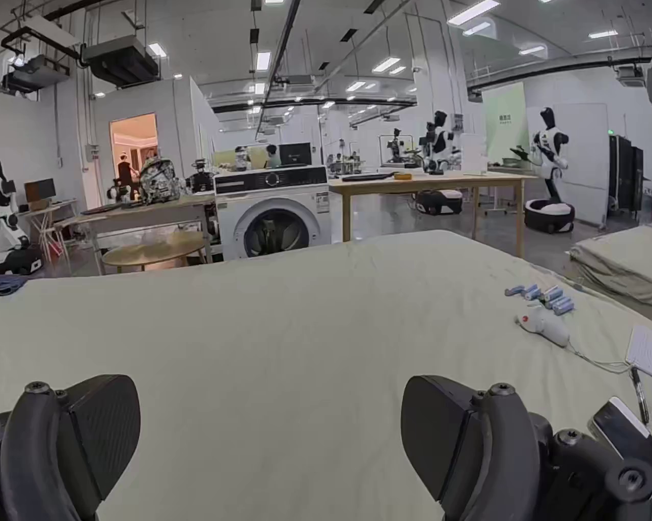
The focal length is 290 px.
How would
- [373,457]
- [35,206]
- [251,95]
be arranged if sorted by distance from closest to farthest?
1. [373,457]
2. [35,206]
3. [251,95]

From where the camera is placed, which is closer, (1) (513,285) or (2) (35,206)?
(1) (513,285)

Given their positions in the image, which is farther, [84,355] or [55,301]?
[55,301]

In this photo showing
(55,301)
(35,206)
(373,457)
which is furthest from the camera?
(35,206)

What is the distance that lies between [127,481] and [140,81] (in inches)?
270.44

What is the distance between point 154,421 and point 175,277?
1.931ft

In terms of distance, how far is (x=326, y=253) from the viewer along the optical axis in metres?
0.967

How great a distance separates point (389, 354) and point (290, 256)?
57.7 centimetres

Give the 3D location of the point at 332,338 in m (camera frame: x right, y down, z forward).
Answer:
(0.015, 0.140, 0.514)

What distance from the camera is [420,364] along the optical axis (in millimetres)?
434

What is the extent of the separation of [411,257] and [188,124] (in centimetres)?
604.4

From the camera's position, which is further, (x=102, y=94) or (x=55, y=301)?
(x=102, y=94)

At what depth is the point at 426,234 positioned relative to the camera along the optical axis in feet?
3.703

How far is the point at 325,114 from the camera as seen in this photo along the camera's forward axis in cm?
735.0

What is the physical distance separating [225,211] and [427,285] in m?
1.045

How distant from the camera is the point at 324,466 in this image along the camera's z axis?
275 millimetres

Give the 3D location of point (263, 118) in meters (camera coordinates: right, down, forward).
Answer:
(-1.588, -3.882, 7.128)

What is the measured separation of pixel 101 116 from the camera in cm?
444.1

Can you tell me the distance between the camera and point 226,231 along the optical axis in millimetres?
1397

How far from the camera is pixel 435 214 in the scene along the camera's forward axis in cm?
422.2

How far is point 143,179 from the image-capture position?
139.3 centimetres

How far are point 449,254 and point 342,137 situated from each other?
7.402 meters

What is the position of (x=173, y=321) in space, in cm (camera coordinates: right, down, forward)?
(-32.5, 13.8, 56.1)
